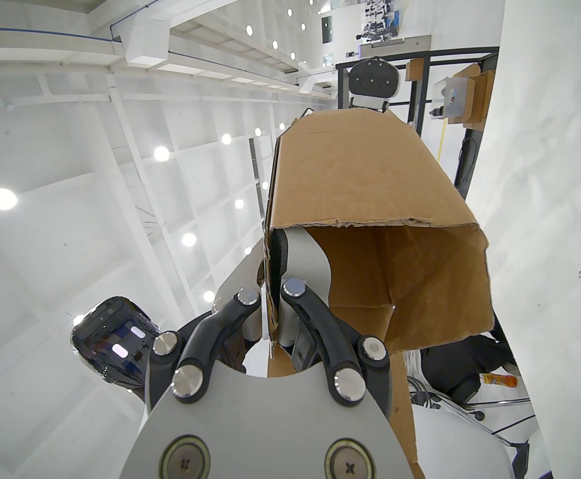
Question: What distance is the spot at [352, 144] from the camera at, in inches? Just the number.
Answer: 4.5

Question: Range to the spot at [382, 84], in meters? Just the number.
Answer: 0.234

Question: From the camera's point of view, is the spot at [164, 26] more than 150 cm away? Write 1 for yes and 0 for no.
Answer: 1

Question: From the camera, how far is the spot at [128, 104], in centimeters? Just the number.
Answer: 311.6

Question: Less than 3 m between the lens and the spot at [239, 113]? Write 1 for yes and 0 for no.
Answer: 0

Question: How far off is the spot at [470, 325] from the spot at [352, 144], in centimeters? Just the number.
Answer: 10.9

